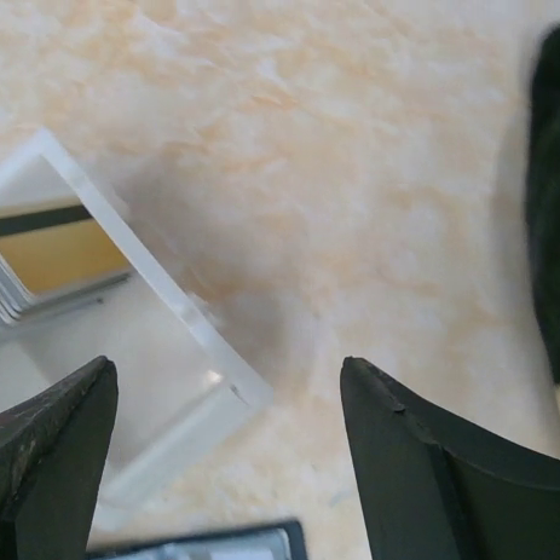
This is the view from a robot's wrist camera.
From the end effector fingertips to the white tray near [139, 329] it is 19.1 cm.
